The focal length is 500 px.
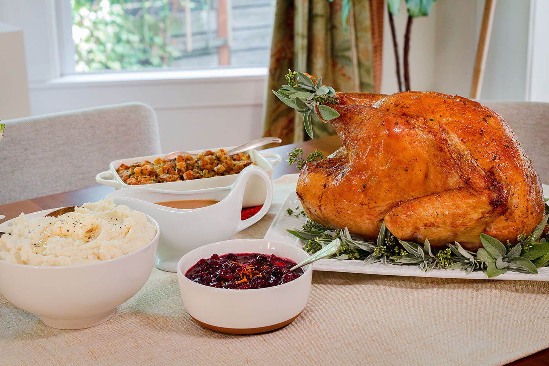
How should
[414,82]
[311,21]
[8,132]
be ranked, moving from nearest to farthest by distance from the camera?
[8,132] < [311,21] < [414,82]

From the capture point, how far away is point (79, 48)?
3342 mm

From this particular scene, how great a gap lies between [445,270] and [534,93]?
266 cm

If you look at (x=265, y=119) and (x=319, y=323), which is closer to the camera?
(x=319, y=323)

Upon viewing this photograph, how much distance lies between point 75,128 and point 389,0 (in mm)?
2096

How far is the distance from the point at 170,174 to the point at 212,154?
0.18 m

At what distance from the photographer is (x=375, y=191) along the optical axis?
994 millimetres

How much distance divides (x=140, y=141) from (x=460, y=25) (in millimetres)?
2534

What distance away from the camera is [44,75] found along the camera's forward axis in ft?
10.4

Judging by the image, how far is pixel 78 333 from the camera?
78 centimetres

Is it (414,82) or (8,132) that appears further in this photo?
(414,82)

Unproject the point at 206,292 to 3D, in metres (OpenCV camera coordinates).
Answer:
(-0.10, 0.16, 0.74)

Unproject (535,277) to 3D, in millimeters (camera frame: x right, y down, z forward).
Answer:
(452, 164, 857)

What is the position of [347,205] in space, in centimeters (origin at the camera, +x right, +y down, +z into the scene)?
(15, 5, 101)

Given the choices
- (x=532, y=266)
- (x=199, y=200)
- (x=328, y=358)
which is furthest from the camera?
(x=199, y=200)

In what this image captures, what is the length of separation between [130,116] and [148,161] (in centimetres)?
65

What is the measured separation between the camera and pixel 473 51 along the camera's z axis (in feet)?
11.1

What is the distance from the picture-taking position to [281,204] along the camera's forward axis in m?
1.39

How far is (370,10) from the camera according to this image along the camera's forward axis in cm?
329

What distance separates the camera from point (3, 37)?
2.26 metres

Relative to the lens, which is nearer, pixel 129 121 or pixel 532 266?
pixel 532 266

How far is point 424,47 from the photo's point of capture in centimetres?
373

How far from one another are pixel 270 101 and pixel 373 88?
26.6 inches
